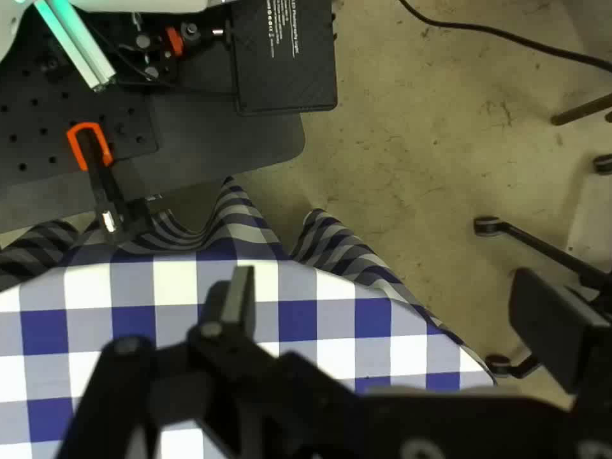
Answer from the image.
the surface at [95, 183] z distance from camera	16.9in
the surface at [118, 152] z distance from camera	17.2in
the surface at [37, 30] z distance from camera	16.0in
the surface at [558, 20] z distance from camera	52.5in
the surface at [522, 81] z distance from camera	52.6in
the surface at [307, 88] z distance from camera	17.7in
